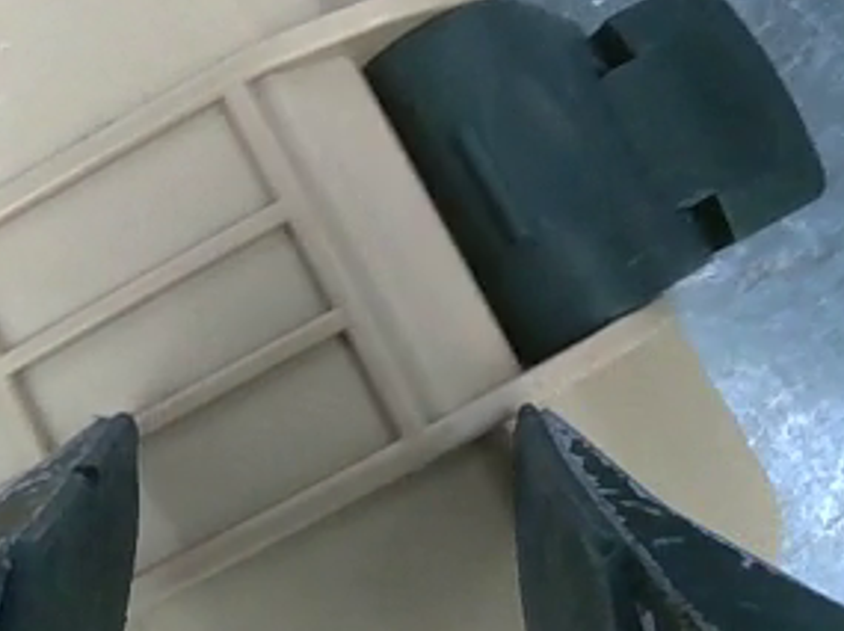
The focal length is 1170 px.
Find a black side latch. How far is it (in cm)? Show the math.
Position in the image: (593, 167)
Edges: (534, 5), (681, 276)
Apparent size = √((681 - 534)² + (276 - 5)²) = 308 px
Physical size ≈ 4.7 cm
Distance = focal length · physical size / apparent size = 1170 · 4.7 / 308 = 17.9 cm
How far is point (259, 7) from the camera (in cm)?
15.9
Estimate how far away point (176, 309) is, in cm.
15.7
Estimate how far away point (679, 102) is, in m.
0.210
